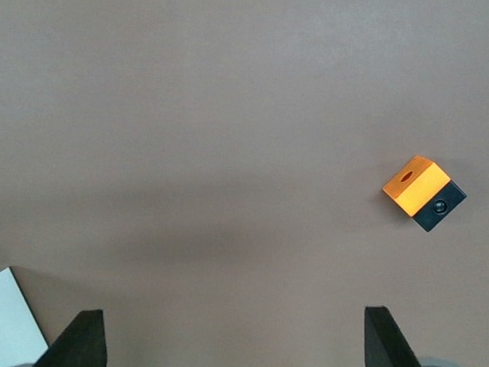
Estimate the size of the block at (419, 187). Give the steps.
Physical span ≈ 8.8 cm
Edge pixels: (401, 169), (447, 214)
Span in pixels = √((447 − 401)² + (214 − 169)²) = 64 px
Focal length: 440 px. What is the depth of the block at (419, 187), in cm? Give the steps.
Distance from the camera = focal length × physical span ÷ span in pixels = 440 × 8.8 ÷ 64 = 60.5 cm
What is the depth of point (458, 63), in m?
0.626
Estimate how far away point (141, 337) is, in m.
0.701
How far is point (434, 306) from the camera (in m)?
0.679
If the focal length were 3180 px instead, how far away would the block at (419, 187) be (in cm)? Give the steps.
Distance from the camera = focal length × physical span ÷ span in pixels = 3180 × 8.8 ÷ 64 = 437.3 cm
